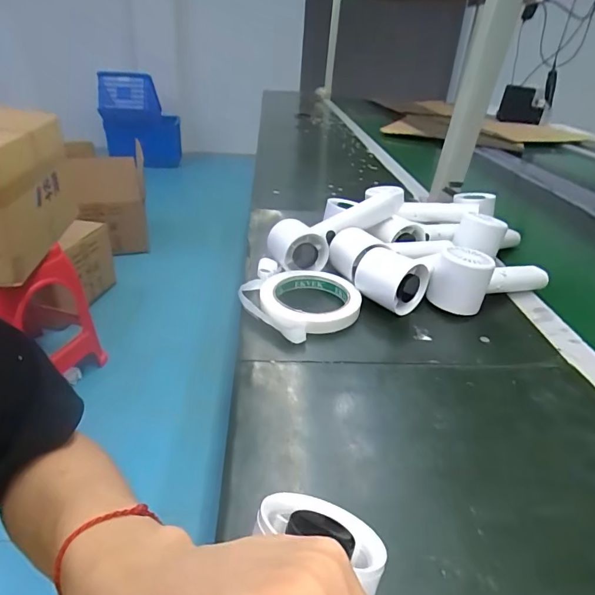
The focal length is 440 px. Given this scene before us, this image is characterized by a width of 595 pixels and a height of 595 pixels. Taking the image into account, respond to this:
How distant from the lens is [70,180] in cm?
170.1

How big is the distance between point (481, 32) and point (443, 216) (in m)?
0.29

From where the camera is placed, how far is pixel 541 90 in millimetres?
1756

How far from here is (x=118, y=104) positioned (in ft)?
8.40

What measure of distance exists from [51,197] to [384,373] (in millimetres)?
1053

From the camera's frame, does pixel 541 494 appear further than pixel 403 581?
Yes

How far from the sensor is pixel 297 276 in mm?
484

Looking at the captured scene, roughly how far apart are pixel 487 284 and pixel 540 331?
0.235 feet

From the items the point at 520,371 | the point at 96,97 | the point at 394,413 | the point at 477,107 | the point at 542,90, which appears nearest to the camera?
the point at 394,413

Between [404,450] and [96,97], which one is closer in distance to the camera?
[404,450]

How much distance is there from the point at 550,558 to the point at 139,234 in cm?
186.4

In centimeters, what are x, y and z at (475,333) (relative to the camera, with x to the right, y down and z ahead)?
(18.0, 3.6, 43.9)

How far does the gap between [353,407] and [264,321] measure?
0.425ft

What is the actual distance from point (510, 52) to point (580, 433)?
170.8cm

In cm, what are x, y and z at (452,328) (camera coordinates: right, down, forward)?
(15.8, 3.1, 44.5)

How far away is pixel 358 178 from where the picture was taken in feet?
3.00

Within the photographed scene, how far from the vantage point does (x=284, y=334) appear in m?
0.41

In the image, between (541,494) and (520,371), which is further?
(520,371)

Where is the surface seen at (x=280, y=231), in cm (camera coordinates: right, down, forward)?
(-2.0, -8.1, 53.2)

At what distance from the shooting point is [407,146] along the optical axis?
1329 mm

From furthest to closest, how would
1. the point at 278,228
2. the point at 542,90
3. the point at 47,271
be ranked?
the point at 542,90 > the point at 47,271 > the point at 278,228

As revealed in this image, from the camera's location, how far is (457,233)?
0.58m

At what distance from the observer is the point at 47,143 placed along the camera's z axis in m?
1.07
